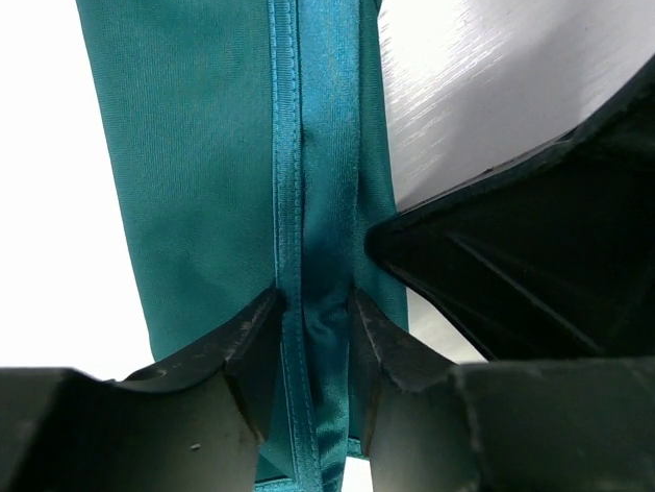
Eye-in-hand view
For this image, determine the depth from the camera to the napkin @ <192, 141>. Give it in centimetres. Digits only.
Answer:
13.1
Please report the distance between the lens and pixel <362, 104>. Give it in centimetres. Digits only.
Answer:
12.8
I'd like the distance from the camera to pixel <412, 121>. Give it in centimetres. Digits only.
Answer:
13.7
